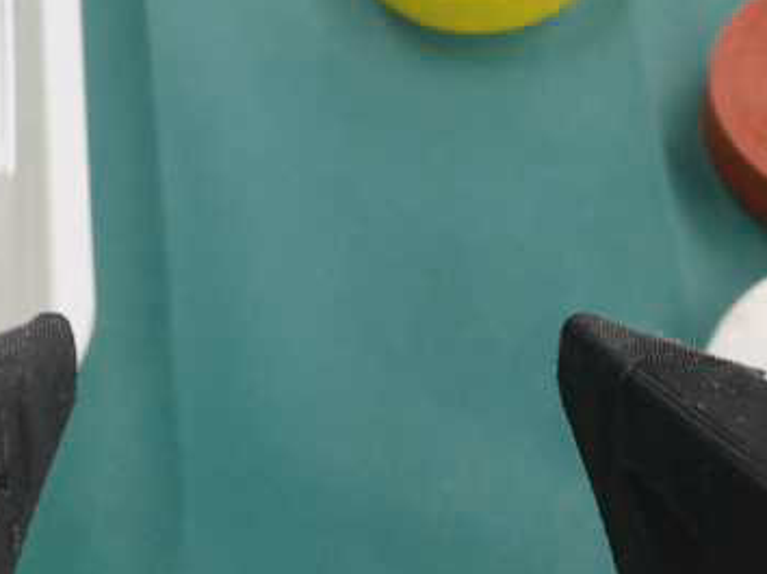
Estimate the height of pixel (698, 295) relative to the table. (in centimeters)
0.0

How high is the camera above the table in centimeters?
32.1

